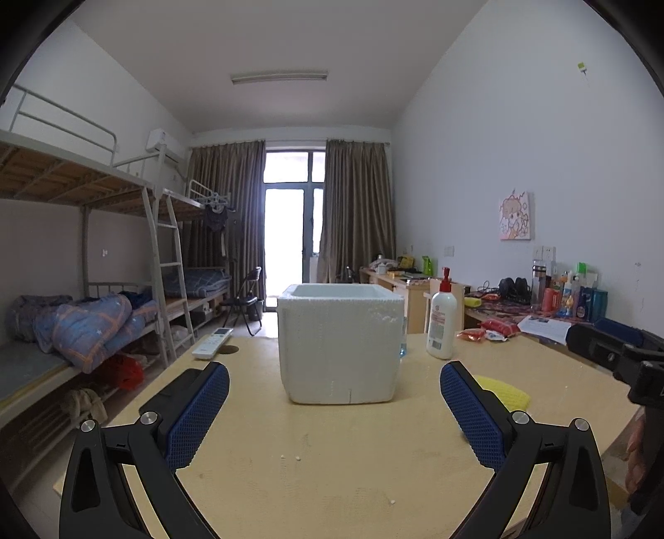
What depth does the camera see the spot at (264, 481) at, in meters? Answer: Around 0.198 m.
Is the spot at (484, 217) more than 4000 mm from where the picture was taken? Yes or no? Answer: No
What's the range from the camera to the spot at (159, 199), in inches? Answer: Close to 61.5 in.
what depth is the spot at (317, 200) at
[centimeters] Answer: About 381.4 cm.
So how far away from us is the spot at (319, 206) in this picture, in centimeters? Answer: About 382.6 cm.
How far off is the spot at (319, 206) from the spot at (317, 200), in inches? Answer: I'd say 4.2 in.
